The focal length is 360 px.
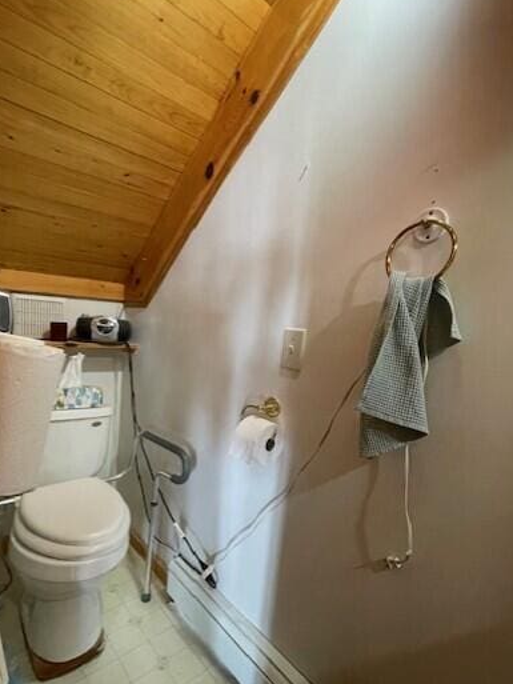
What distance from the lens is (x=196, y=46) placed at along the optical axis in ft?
3.77

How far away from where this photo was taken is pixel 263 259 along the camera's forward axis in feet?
3.89

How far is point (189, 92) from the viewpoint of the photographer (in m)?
1.24

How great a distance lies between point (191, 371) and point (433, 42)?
121 cm

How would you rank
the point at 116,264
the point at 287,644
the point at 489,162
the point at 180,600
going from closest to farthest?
the point at 489,162 → the point at 287,644 → the point at 180,600 → the point at 116,264

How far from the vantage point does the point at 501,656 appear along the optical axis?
70cm

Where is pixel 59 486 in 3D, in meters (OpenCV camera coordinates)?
(-0.78, 0.57, 1.35)

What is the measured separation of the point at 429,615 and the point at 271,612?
549 millimetres

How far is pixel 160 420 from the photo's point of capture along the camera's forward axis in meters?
1.67

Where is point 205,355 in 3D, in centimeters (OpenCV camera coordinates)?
(-20, 6, 141)

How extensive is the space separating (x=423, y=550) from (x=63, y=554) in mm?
1045

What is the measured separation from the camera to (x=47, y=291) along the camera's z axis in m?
1.64

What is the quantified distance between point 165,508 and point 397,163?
5.18ft

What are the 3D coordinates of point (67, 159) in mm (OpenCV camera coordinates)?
(-660, -629, 1271)

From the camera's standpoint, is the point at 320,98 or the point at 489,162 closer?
the point at 489,162

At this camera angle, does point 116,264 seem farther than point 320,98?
Yes

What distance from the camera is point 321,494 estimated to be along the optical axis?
1000 mm

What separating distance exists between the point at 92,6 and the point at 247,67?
1.52ft

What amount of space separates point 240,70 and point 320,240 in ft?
2.25

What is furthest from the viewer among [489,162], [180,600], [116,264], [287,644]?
[116,264]

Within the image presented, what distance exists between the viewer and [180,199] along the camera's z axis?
149 centimetres

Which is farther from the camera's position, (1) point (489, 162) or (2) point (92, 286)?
(2) point (92, 286)

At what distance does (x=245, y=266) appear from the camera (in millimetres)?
1244
